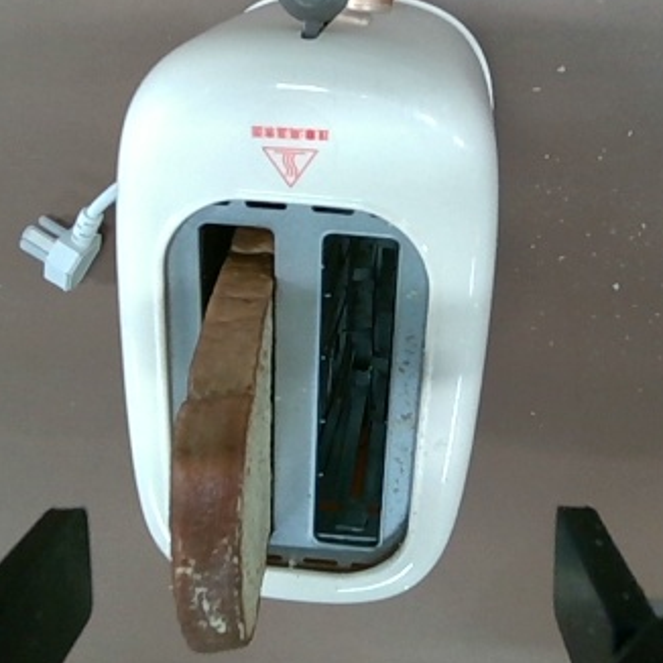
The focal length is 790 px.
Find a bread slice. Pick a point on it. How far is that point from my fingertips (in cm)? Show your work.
Where the fingertips would meet: at (325, 524), depth ≈ 16.4 cm
Bread slice: at (220, 476), depth ≈ 21.0 cm
Forward = object depth − fingertip depth = 21.0 − 16.4 = 4.6 cm
Right of the fingertips ≈ -3.1 cm
Down from the fingertips ≈ 0.5 cm
Straight-line distance = √(forward² + right² + down²) = √(4.6² + (-3.1)² + 0.5²) = 5.6 cm
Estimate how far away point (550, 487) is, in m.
0.475
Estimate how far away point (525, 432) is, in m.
0.463
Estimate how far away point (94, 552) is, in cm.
52.4
